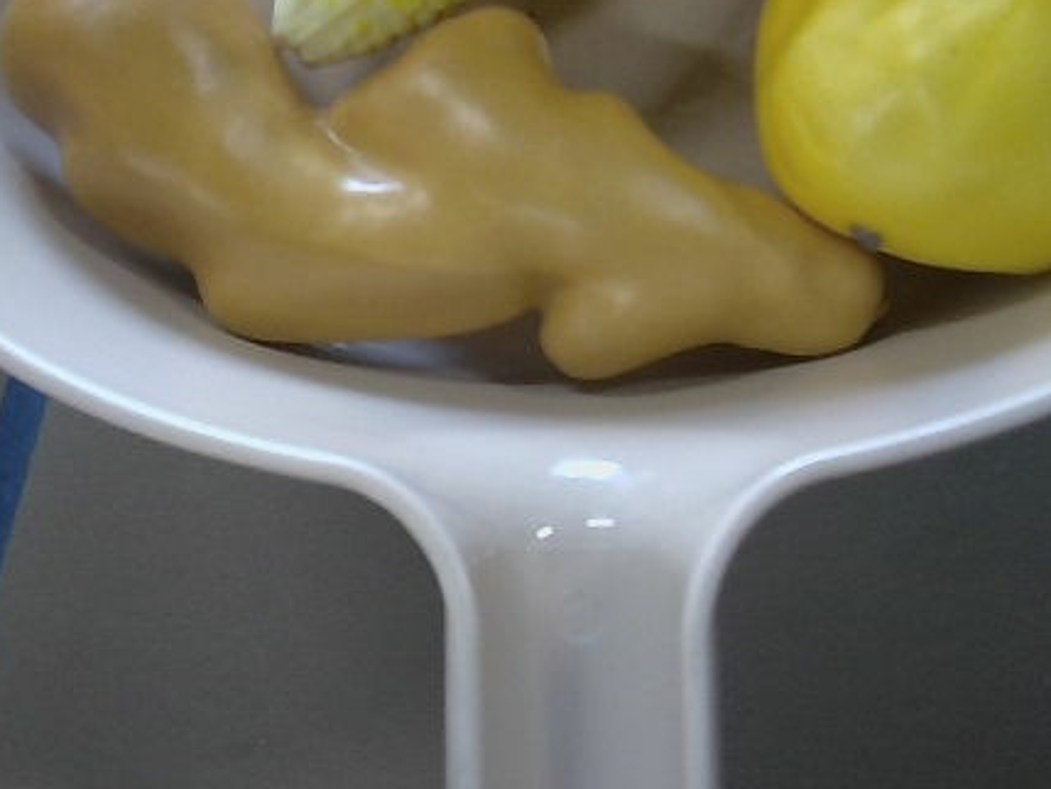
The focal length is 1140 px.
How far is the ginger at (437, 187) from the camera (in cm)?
15.9
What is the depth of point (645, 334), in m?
0.156
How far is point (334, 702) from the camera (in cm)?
25.0
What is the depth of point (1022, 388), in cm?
12.9
